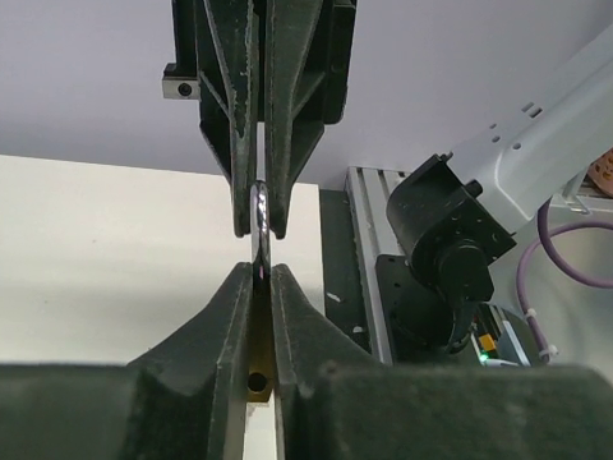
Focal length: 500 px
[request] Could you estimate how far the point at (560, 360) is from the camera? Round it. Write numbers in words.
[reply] forty-five centimetres
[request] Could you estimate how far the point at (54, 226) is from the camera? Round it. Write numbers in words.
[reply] fifty-one centimetres
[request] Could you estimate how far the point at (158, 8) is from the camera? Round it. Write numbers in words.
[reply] fifty-nine centimetres
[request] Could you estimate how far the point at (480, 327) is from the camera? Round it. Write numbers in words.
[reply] forty-seven centimetres
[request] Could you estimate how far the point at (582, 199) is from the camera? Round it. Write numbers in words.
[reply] sixty-nine centimetres
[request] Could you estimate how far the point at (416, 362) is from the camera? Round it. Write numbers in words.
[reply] forty-one centimetres
